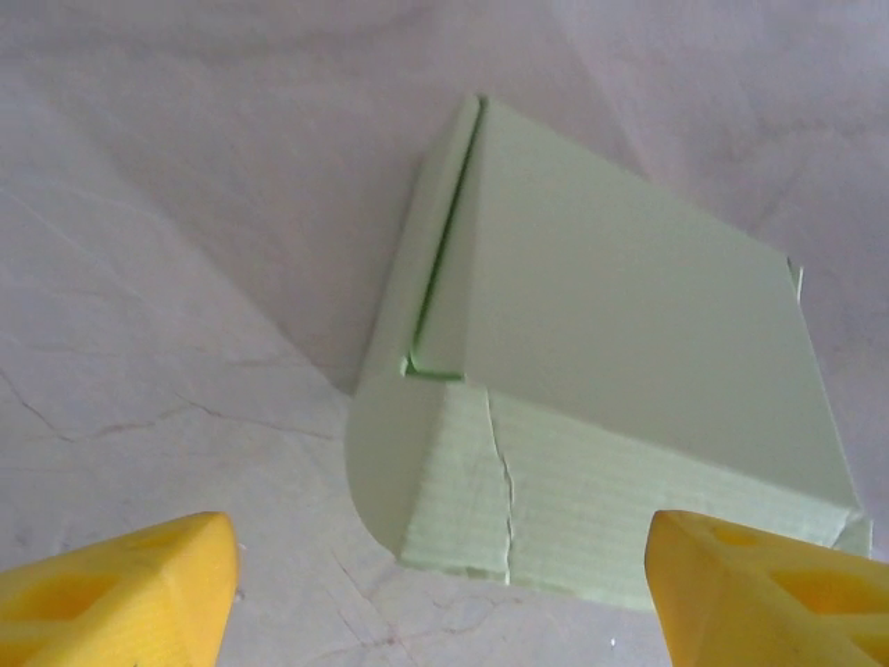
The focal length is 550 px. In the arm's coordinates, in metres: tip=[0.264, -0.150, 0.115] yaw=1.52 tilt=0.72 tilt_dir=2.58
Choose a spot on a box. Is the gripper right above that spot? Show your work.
Box: pixel (625, 334)
Going straight down, the gripper lands at: (397, 520)
Gap right in the image ~ 0.068 m
Gap up in the image ~ 0.045 m
Image right, in the arm's axes = (cos(yaw), sin(yaw)) = (cos(1.52), sin(1.52)) = (0.051, 0.999)
Image up, in the arm's axes = (-sin(yaw), cos(yaw)) = (-0.999, 0.051)
Move = gap right * image right + gap up * image up = 0.068 * (0.051, 0.999) + 0.045 * (-0.999, 0.051) = (-0.041, 0.070) m
Target = tip + move = (0.264, -0.150) + (-0.041, 0.070) = (0.223, -0.080) m
Length of the move = sqrt((-0.041)**2 + 0.070**2) = 0.081 m
Lined up (within 0.02 m)? 0.081 >= 0.02, so no
